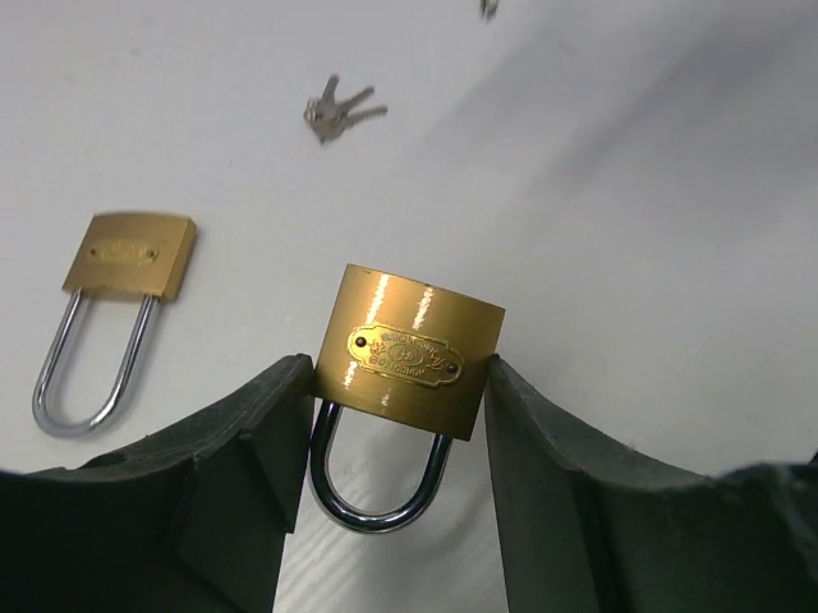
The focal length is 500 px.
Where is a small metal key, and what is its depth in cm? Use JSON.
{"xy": [327, 115], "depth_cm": 28.6}
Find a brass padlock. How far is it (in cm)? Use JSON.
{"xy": [134, 254], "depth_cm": 24.6}
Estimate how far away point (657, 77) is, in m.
0.28
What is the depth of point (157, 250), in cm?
24.7
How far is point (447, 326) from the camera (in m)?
0.13
